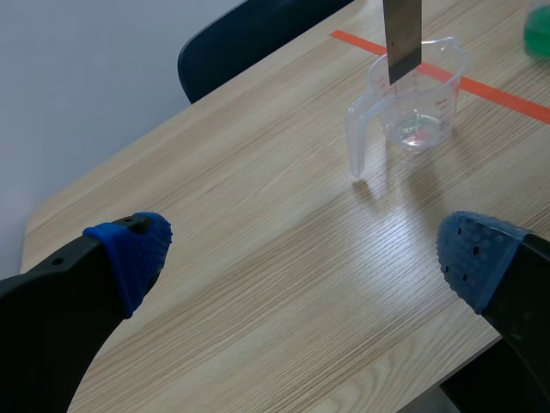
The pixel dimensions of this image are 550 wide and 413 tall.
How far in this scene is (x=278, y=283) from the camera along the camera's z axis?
1.116 ft

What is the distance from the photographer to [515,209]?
0.299 meters

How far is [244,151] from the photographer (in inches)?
19.48

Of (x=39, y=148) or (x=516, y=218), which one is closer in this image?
(x=516, y=218)

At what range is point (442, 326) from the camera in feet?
0.865

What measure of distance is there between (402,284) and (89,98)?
2.546ft

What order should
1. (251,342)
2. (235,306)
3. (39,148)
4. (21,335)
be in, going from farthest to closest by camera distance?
1. (39,148)
2. (235,306)
3. (251,342)
4. (21,335)

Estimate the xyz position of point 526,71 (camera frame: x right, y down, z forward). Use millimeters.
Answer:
(293, -167, 393)

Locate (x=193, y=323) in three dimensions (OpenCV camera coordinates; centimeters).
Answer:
(-8.6, 11.4, 34.7)

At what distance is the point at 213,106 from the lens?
2.005 feet

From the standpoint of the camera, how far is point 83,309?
78mm

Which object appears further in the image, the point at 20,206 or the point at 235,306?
the point at 20,206

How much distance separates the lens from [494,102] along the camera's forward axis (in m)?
0.382

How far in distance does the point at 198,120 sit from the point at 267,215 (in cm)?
29.0

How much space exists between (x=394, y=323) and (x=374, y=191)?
14.6 cm

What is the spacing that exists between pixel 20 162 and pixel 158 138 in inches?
9.92

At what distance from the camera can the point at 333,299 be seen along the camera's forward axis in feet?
1.015

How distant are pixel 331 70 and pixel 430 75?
20.9 cm

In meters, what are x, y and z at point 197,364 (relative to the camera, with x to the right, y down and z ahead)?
(-0.076, 0.143, 0.318)

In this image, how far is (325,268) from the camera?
13.05 inches

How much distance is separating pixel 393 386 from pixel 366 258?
0.113 metres

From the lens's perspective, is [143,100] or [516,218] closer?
[516,218]

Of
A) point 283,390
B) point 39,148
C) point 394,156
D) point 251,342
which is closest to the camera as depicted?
point 283,390
